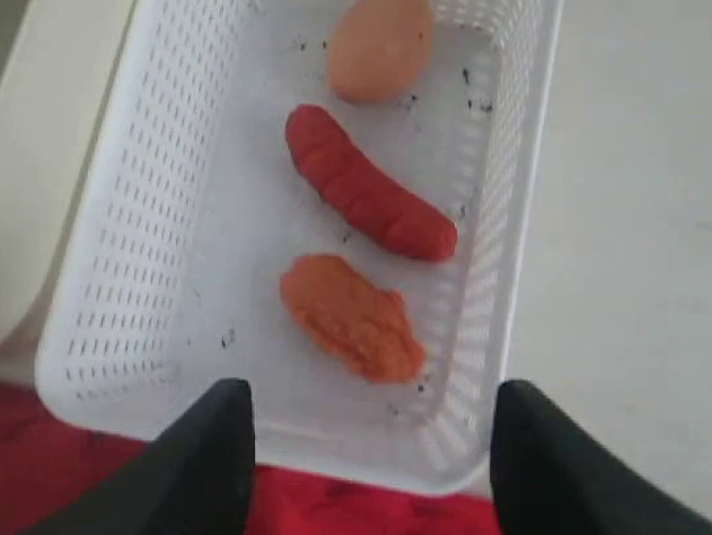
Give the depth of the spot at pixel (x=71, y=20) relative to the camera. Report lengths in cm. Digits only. 19.0
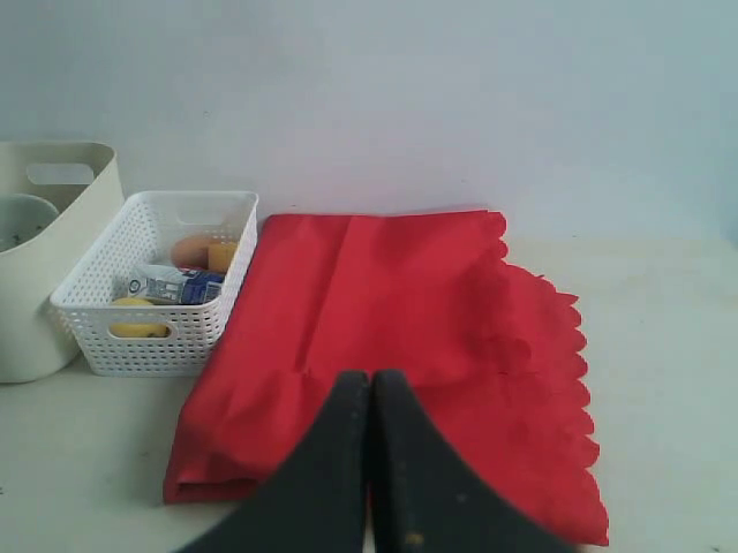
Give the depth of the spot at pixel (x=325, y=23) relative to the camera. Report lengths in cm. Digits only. 59.7
